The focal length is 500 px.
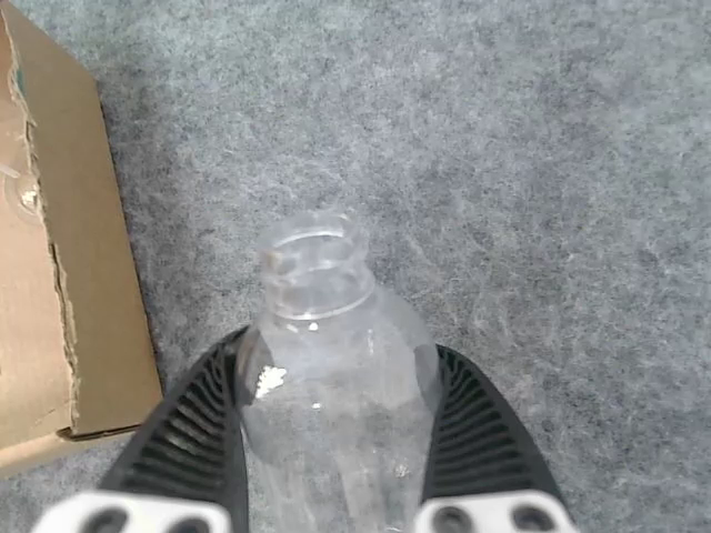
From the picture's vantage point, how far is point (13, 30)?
178 mm

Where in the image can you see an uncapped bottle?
(317, 272)

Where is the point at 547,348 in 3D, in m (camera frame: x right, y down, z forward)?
(0.065, 0.029, 0.181)

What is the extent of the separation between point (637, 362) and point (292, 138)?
0.16 meters

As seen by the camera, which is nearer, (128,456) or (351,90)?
(128,456)

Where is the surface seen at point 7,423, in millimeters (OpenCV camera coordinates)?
(-149, 65, 206)

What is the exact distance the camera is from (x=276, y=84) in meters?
0.22

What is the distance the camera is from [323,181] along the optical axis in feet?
0.69

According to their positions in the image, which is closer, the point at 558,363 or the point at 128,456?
the point at 128,456

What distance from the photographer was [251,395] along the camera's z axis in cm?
11.5

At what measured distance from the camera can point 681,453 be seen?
0.17 meters

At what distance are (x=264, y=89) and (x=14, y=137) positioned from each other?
11.5 centimetres

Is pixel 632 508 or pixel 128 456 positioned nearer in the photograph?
pixel 128 456

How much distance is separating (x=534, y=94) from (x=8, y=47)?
202 millimetres

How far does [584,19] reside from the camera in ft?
0.68

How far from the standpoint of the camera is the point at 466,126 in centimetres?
20.5

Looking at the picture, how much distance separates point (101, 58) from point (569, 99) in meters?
0.22

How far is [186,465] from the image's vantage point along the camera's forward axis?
87mm

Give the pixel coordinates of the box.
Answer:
(44, 245)
